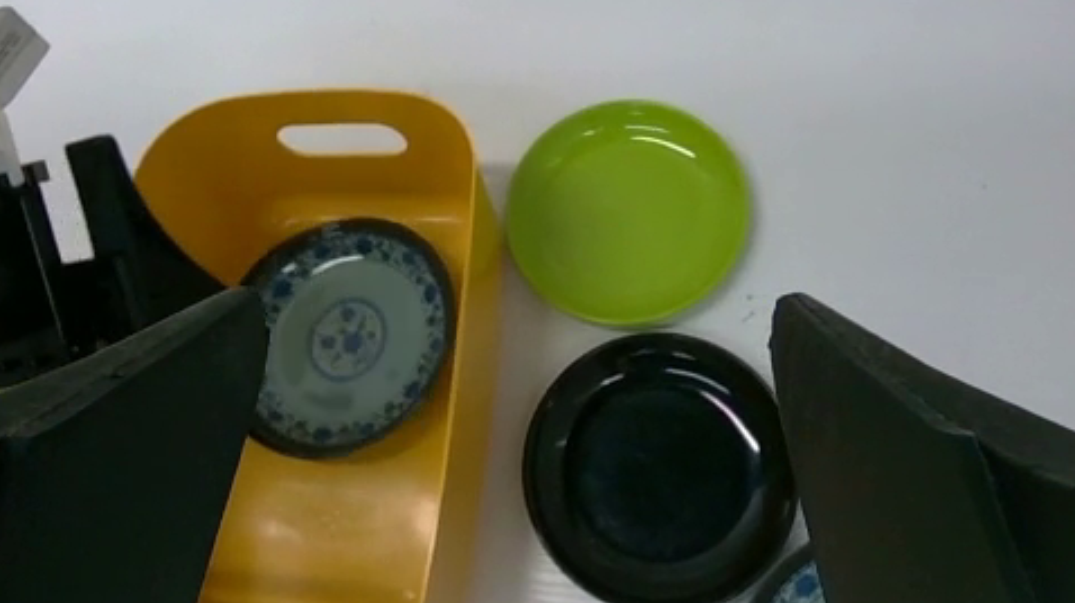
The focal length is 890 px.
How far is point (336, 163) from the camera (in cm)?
56.3
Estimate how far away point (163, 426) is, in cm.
11.1
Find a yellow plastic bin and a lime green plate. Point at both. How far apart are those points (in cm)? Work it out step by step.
Yellow plastic bin: at (340, 563), depth ≈ 50.7 cm
Lime green plate: at (630, 205), depth ≈ 56.6 cm
Offset in the image plane ≈ 26.9 cm
Depth offset = 56.6 − 50.7 = 5.9 cm
Total distance = √(offset in the image plane² + depth offset²) = √(26.9² + 5.9²) = 27.5 cm
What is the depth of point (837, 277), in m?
0.527
